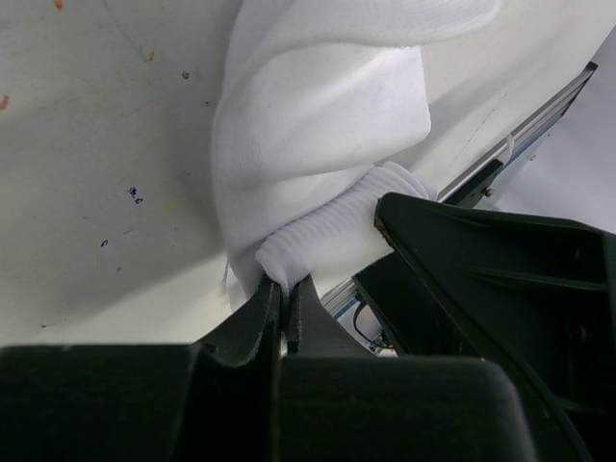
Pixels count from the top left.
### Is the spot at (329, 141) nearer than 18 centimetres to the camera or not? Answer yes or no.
yes

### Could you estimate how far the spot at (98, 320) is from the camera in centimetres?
12.0 centimetres

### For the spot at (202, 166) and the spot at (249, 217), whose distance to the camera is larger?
the spot at (249, 217)

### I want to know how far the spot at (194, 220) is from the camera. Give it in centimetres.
12.0 centimetres

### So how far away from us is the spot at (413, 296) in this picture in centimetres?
18.0 centimetres

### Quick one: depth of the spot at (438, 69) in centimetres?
16.6 centimetres

